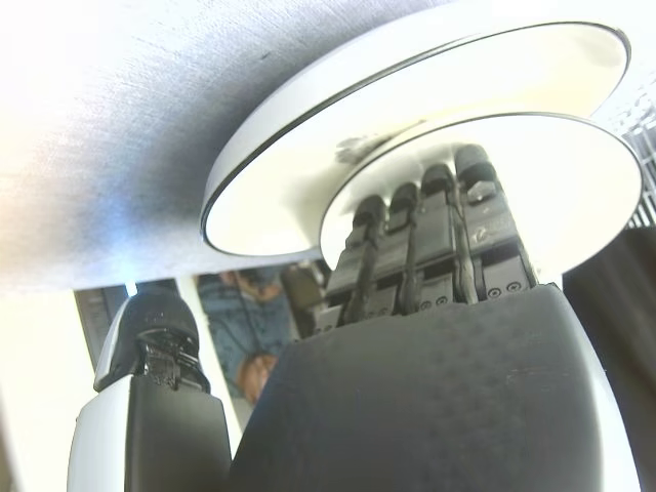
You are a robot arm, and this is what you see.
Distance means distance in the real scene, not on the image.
(1) dist the spot at (112, 122) to the spot at (89, 89)?
Solution: 1.4 cm
(2) dist the spot at (65, 119) to the spot at (136, 172)?
(A) 7.9 cm
(B) 5.3 cm
(C) 3.6 cm
(D) 2.4 cm
Solution: C
(3) dist the spot at (117, 74) to the spot at (210, 16)?
(A) 0.4 cm
(B) 0.8 cm
(C) 1.6 cm
(D) 3.2 cm
Solution: D
(4) Compute the depth of the spot at (210, 16) in camera coordinates.
(A) 12.3 cm
(B) 8.4 cm
Solution: B
(5) Along the optical axis, what's the offset from the spot at (89, 89) to the spot at (136, 172)?
(A) 4.0 cm
(B) 2.8 cm
(C) 5.7 cm
Solution: A
(6) Compute the depth of the spot at (117, 74) in camera coordinates.
(A) 15.3 cm
(B) 8.9 cm
(C) 5.2 cm
(D) 26.3 cm
Solution: B
(7) How far does the camera sit from the spot at (119, 131)?
(A) 4.9 cm
(B) 10.8 cm
(C) 2.2 cm
Solution: B
